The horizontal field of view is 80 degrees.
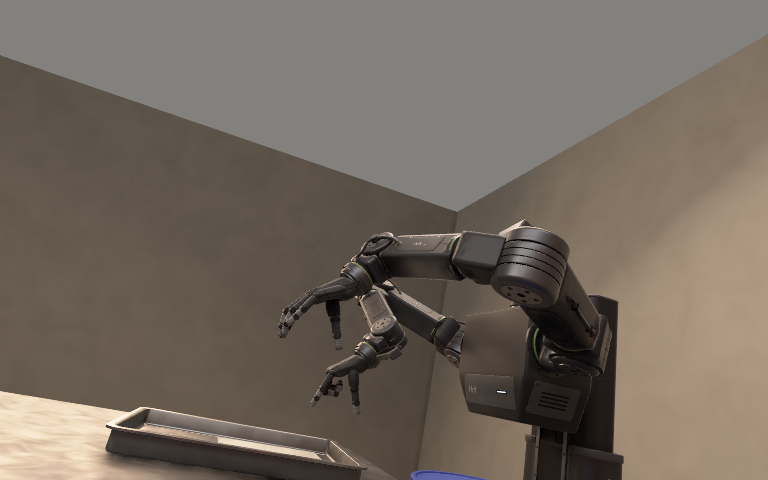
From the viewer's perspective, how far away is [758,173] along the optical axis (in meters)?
2.582

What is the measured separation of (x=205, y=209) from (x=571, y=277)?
4913 millimetres

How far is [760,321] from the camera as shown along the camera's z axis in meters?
2.357

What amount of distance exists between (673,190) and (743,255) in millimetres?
686

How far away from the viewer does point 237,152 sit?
531.4cm

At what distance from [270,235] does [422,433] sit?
2.864 metres

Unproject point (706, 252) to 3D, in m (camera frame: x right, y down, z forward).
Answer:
(1.909, 0.074, 2.735)

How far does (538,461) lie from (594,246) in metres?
2.890

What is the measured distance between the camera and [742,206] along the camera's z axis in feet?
8.572

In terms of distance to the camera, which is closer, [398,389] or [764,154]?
[764,154]

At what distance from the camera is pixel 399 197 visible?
5.927 metres

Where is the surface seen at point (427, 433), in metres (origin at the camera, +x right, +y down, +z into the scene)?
(0.491, 2.186, 5.219)

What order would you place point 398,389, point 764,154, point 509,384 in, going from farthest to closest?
1. point 398,389
2. point 764,154
3. point 509,384

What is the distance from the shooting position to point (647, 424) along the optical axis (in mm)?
2771

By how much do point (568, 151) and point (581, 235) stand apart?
92.7 centimetres

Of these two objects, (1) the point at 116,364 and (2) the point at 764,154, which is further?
(1) the point at 116,364

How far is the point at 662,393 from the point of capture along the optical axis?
2.739m

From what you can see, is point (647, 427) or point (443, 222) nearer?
point (647, 427)

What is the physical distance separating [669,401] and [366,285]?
2.663 metres

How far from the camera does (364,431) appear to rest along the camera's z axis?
16.732 ft

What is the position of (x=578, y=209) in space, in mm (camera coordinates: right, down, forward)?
(1647, -258, 3911)

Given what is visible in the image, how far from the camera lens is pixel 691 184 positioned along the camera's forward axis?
2961 mm

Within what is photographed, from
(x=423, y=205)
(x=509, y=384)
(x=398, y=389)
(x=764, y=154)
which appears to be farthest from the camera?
(x=423, y=205)
